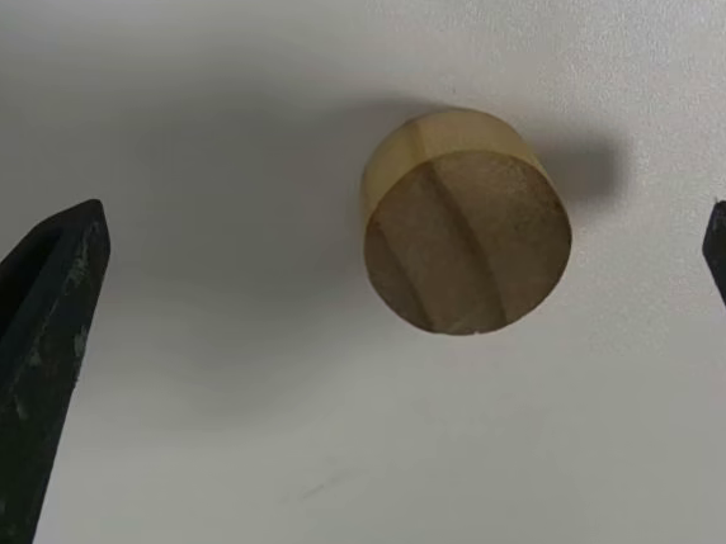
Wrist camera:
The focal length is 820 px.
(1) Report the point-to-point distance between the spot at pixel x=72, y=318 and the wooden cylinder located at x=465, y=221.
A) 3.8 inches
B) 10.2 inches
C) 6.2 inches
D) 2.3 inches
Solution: D
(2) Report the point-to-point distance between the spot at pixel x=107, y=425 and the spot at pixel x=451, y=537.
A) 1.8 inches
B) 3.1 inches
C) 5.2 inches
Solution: B
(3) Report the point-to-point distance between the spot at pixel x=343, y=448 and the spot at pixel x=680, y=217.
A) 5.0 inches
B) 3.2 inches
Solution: B
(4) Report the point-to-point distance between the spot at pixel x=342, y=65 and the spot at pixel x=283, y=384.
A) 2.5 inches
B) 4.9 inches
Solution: A
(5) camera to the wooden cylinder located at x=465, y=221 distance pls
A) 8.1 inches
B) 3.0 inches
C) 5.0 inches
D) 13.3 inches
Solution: C
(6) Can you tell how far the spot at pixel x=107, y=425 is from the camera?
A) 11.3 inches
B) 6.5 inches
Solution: B
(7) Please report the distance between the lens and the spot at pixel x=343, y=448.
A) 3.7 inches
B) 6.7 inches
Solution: B
